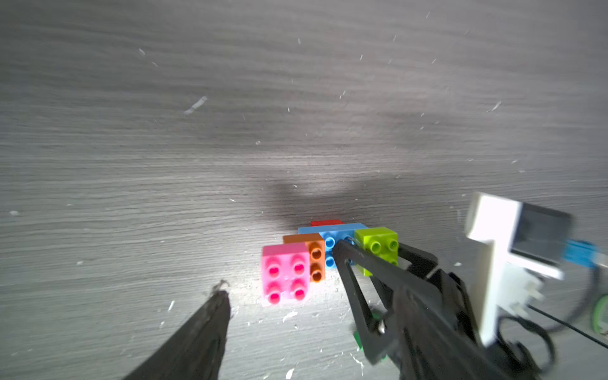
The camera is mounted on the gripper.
Tell me the gap between the fingertips and the orange lego brick seen at column 315, row 243. Measure in cm. Round it.
Approximately 7 centimetres
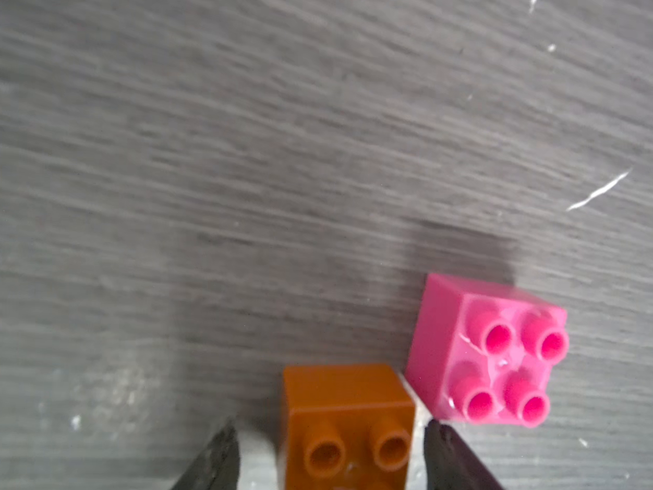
Tell me the gap between the fingertips and the pink brick seen at column 491, row 340. Measure in cm. Round it.
Approximately 5 centimetres
